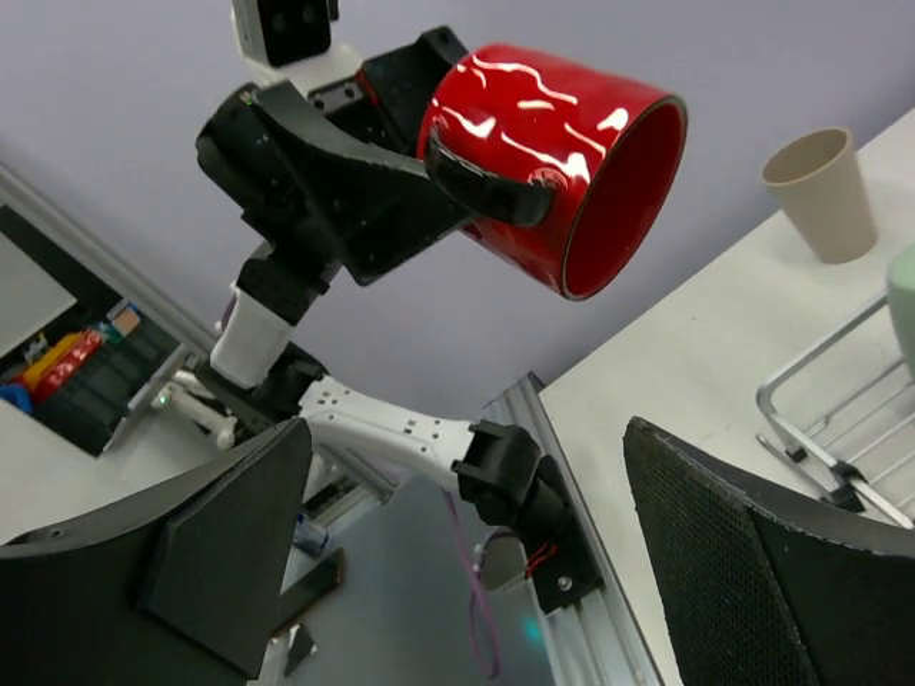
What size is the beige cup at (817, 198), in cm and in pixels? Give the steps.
Actual size ≈ 14.2 cm
Endpoints: (802, 138), (835, 264)
Size in the image = √((835 - 802)² + (264 - 138)²) = 130 px
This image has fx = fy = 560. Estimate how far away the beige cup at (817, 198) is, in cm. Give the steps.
Depth = focal length × actual size / size in the image = 560 × 14.2 / 130 = 61.2 cm
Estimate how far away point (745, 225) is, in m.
0.803
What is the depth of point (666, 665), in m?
0.453
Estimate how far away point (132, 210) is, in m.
0.706
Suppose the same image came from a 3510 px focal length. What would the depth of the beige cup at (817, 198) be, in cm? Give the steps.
Depth = focal length × actual size / size in the image = 3510 × 14.2 / 130 = 383.4 cm
